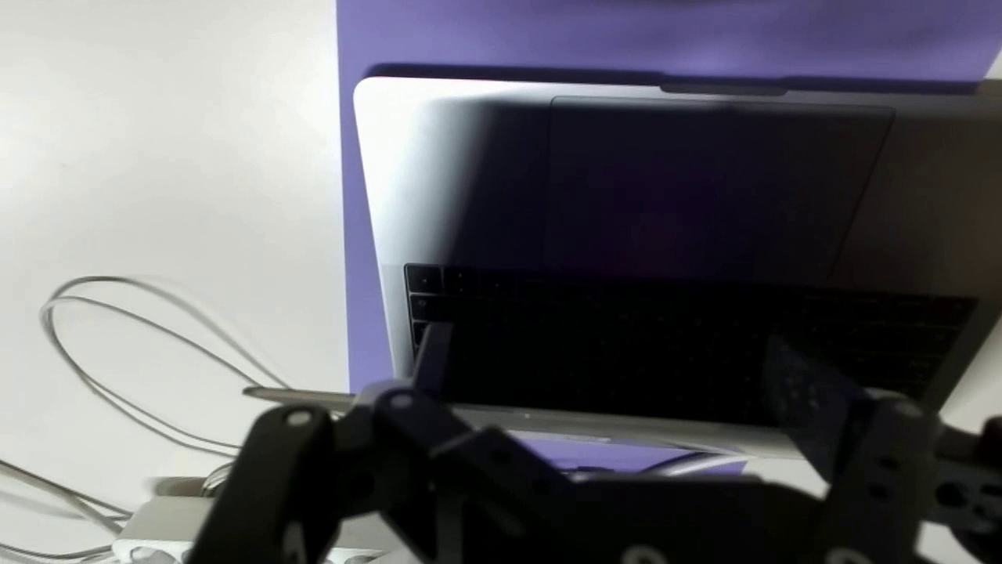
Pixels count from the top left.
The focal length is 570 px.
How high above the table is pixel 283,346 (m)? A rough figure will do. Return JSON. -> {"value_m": 0.00}
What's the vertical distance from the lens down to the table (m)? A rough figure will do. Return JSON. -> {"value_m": 0.25}
